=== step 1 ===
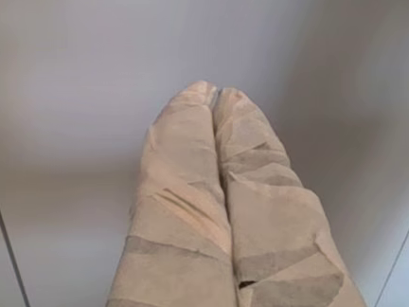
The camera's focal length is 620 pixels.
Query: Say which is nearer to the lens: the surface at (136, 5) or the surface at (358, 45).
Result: Should be the surface at (136, 5).
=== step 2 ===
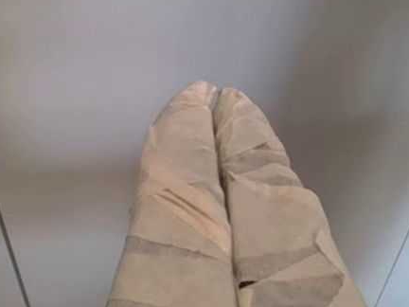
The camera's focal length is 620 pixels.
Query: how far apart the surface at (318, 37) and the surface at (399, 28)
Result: approx 2.8 inches
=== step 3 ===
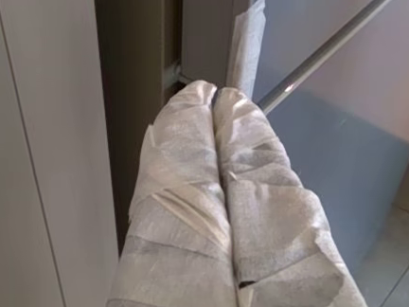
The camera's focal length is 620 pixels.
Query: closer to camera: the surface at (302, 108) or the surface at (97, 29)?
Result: The nearer one is the surface at (97, 29).
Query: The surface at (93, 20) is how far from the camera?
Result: Maybe 13.6 inches.
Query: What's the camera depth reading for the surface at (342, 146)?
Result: 25.9 inches from the camera.
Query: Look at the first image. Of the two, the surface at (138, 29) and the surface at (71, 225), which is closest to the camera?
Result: The surface at (138, 29) sits closer.
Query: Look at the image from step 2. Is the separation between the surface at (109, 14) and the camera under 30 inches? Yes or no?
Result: Yes.
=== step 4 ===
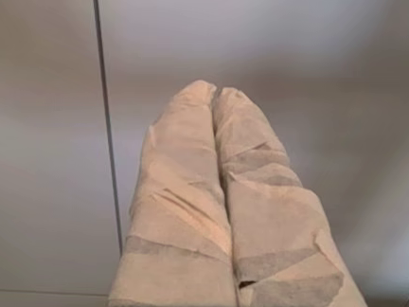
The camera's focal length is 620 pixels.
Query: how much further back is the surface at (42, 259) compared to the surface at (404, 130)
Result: Just about 8.3 inches.
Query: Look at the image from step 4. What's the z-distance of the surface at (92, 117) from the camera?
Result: The surface at (92, 117) sits about 25.1 inches away.
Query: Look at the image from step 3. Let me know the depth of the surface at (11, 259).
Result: About 15.3 inches from the camera.
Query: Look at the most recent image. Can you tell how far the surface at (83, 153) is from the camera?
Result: Depth: 27.0 inches.
